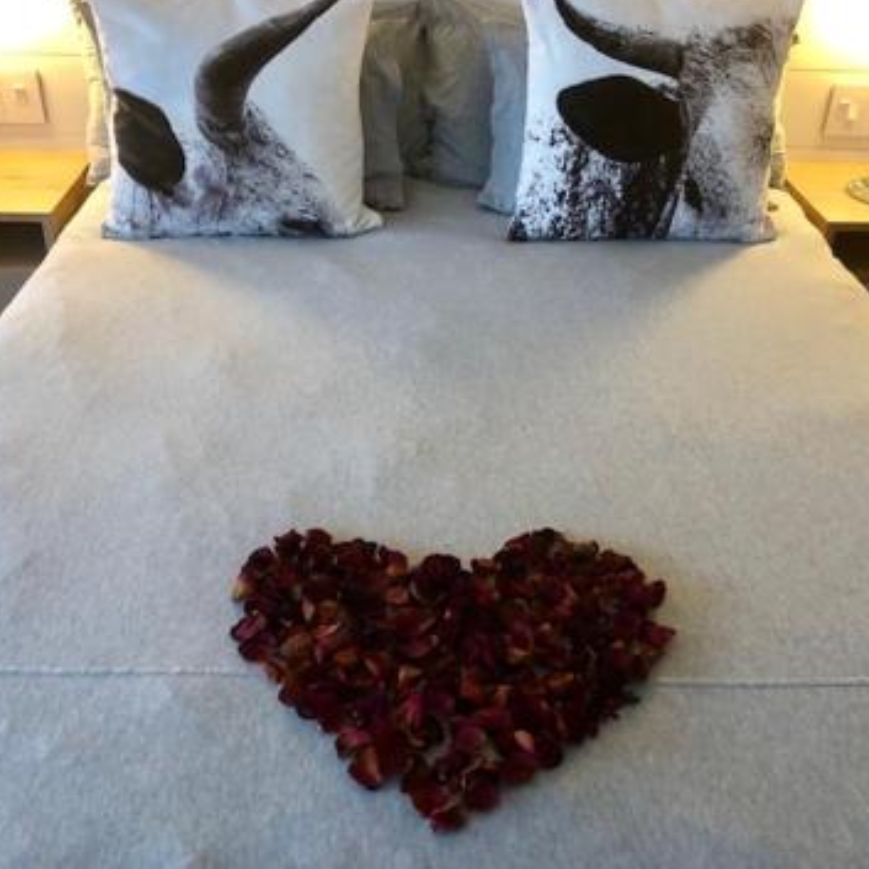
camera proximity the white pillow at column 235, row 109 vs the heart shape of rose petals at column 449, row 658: The heart shape of rose petals
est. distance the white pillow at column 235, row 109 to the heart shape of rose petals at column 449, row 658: 3.6 feet
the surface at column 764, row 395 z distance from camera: 7.6 feet
